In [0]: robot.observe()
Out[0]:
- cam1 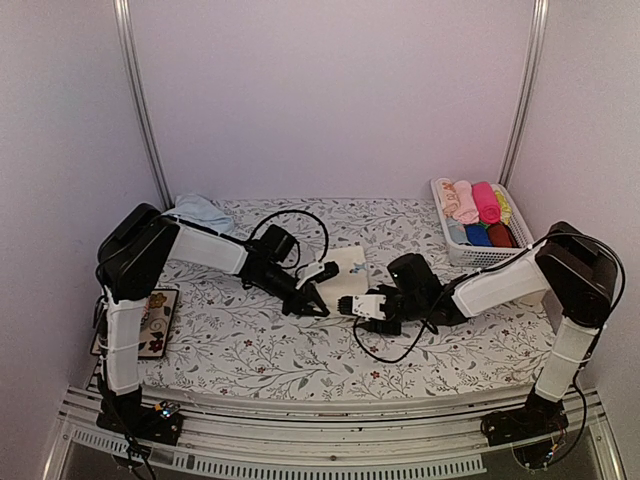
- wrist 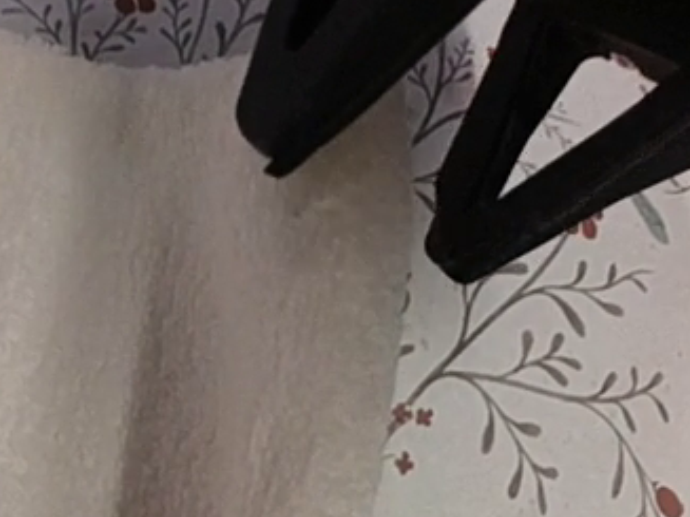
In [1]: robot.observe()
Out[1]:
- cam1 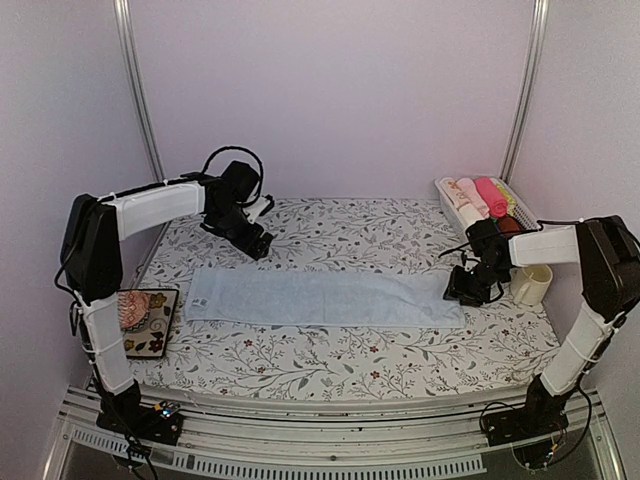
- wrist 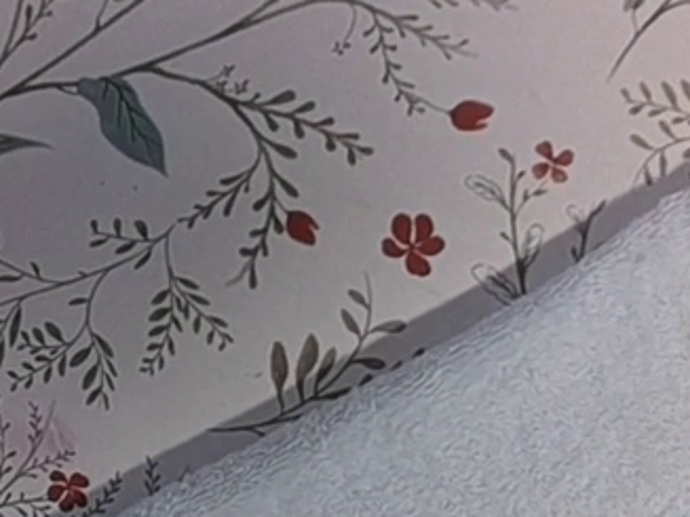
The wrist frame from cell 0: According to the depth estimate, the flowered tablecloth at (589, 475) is fifteen centimetres from the camera.
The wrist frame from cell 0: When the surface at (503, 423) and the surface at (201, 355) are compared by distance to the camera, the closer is the surface at (201, 355).
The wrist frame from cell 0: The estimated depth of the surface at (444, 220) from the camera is fourteen centimetres.
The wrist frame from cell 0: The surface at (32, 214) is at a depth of eleven centimetres.
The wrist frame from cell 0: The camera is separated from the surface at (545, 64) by fifteen centimetres.
